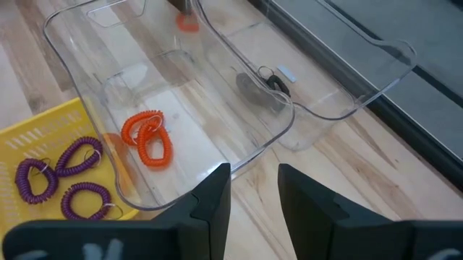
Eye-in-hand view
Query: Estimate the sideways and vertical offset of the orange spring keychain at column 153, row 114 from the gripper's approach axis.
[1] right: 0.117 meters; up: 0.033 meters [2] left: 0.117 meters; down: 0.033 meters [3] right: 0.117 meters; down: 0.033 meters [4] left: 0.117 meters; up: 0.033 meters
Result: [2]
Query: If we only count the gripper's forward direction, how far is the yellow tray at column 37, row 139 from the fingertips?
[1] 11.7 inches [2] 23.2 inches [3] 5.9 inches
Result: [3]
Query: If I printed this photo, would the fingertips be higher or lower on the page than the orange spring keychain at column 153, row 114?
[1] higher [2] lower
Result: [2]
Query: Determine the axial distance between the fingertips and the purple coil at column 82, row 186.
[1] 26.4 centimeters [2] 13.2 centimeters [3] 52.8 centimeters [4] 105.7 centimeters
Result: [2]
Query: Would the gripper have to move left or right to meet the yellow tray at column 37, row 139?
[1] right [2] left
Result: [2]
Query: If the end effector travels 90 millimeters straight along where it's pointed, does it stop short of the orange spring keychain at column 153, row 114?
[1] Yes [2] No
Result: [1]
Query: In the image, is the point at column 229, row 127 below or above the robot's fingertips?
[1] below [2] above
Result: [2]
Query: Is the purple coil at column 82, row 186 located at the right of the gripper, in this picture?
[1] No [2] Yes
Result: [1]
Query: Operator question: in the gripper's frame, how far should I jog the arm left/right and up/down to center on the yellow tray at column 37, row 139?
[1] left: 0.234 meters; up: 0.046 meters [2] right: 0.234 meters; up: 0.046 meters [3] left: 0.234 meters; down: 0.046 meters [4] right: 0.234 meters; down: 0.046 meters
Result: [3]
